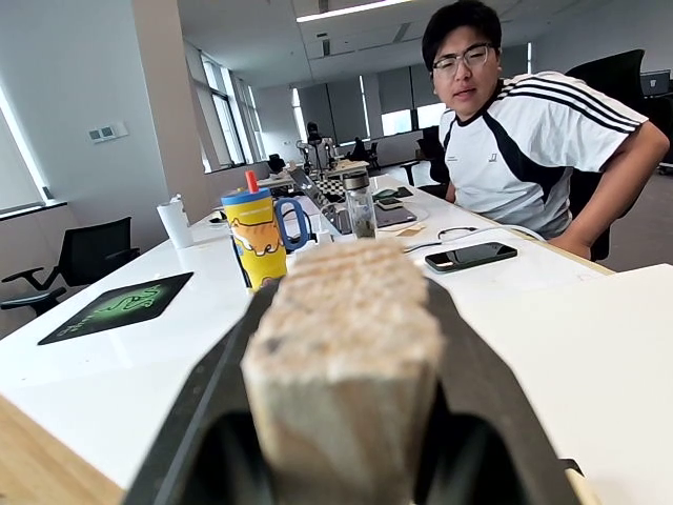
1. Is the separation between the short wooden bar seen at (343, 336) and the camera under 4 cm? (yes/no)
No
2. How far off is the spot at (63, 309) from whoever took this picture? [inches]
About 32.2 in
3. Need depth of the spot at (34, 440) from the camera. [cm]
About 11.3 cm
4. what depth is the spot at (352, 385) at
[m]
About 0.056 m
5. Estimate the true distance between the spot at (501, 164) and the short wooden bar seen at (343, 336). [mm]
About 991 mm
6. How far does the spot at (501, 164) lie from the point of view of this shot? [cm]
About 89.6 cm
